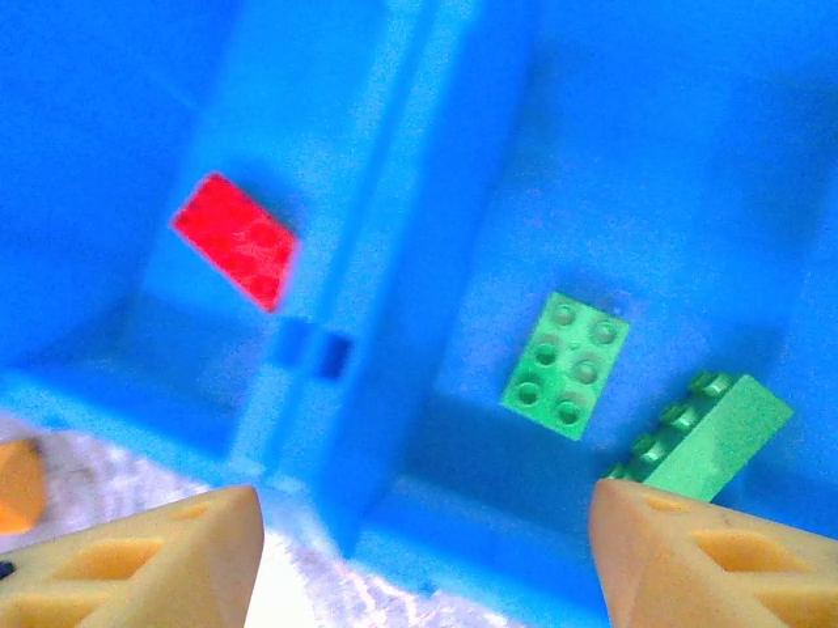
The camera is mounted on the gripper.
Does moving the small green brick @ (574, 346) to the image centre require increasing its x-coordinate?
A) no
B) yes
A) no
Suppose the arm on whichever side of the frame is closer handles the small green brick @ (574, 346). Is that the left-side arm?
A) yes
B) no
B) no
